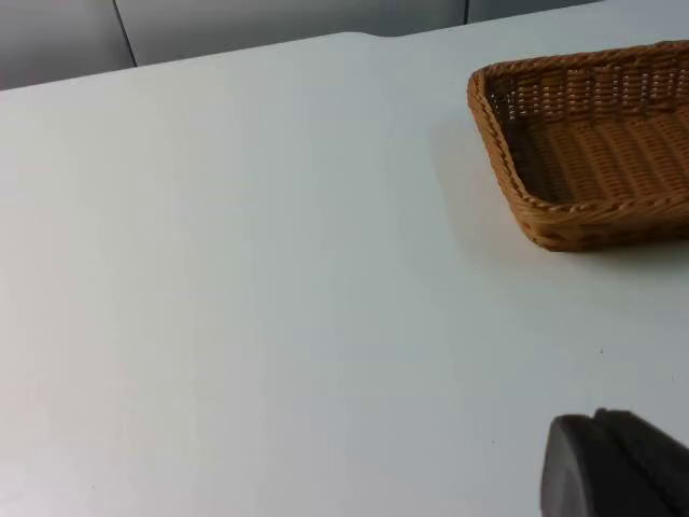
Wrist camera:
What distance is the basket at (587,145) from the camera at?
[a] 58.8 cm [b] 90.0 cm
a
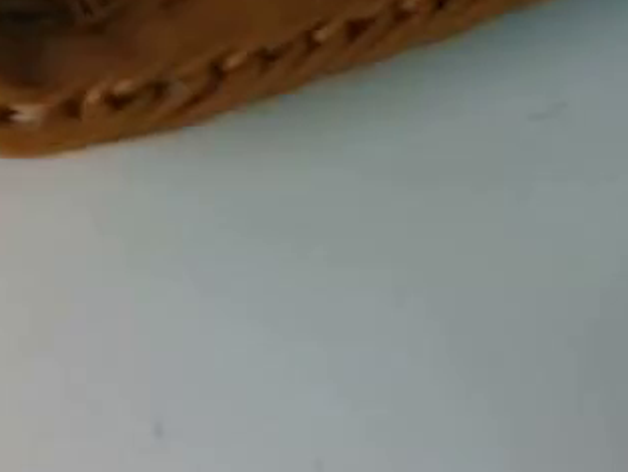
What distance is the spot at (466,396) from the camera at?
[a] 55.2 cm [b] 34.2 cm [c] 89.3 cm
b
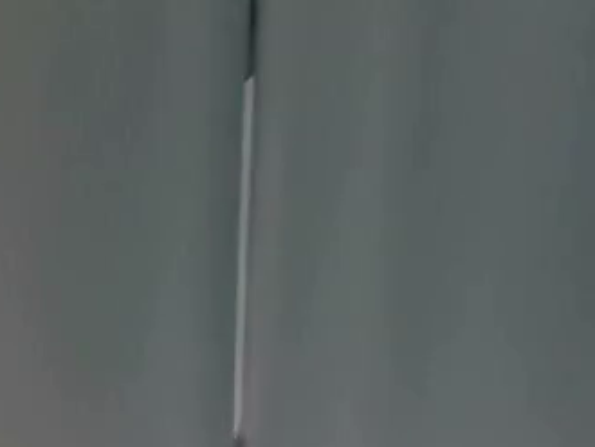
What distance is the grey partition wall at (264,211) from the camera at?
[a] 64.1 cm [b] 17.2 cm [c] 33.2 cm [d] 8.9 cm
a
